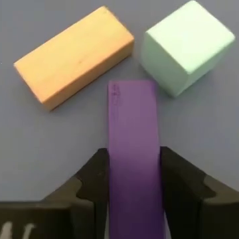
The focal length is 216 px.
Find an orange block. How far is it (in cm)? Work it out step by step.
Location: (75, 56)
Edges: (30, 88), (121, 23)
Apparent size = √((121 - 30)² + (88 - 23)²) = 112 px
True size ≈ 5.7 cm
Distance = focal length × true size / apparent size = 216 × 5.7 / 112 = 11.0 cm
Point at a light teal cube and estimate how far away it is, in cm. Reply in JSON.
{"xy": [188, 46], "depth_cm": 9.5}
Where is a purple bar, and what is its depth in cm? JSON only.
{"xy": [133, 126], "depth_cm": 10.5}
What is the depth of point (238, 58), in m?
0.124
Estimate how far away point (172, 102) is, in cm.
11.8
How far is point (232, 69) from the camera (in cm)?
12.2
